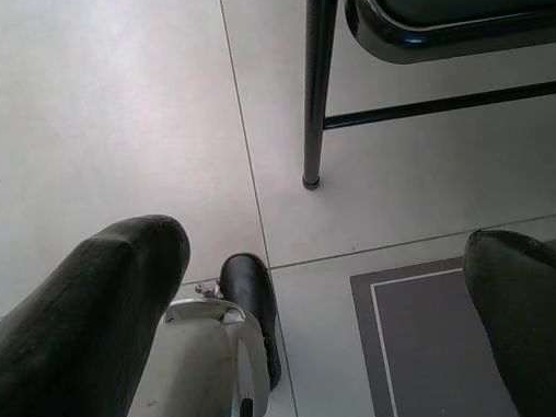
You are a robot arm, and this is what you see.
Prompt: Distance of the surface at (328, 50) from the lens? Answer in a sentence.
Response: That's 33.1 cm.

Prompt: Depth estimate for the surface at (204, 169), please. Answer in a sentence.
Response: I'd estimate 62.7 cm.

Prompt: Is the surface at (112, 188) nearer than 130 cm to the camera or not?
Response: yes

